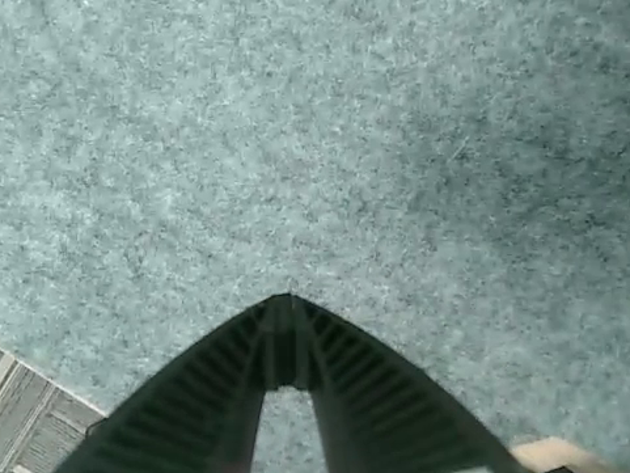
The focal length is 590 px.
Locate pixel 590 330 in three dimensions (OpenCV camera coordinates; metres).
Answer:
(0.088, 0.030, 0.190)

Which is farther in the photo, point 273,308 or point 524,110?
point 524,110

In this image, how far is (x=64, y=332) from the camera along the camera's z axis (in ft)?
0.687

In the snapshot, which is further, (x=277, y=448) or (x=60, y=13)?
(x=277, y=448)

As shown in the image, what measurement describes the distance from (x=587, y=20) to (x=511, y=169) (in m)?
0.046

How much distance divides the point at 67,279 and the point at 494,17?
16.0cm

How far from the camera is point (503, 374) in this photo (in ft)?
0.646

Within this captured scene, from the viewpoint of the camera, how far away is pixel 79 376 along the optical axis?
0.214 meters

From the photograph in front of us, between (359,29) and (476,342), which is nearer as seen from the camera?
(359,29)

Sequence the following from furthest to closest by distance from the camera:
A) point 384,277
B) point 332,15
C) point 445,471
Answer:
point 384,277
point 332,15
point 445,471

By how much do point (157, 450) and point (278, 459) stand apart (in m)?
0.138

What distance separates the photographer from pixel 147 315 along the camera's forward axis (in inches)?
8.05

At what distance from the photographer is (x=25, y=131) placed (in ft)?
0.618

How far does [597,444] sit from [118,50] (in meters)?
0.200

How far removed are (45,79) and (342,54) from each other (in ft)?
0.302

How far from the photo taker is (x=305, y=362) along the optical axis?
0.116 meters

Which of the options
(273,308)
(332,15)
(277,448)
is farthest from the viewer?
(277,448)

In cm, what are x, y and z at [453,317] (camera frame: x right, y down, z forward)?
(4.5, 2.6, 19.4)

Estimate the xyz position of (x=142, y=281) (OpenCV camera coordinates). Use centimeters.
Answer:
(-5.8, 1.5, 20.1)

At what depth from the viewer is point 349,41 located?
0.559ft

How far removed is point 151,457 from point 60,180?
13.0cm

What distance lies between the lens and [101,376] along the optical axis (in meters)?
0.214

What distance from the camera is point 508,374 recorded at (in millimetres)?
197
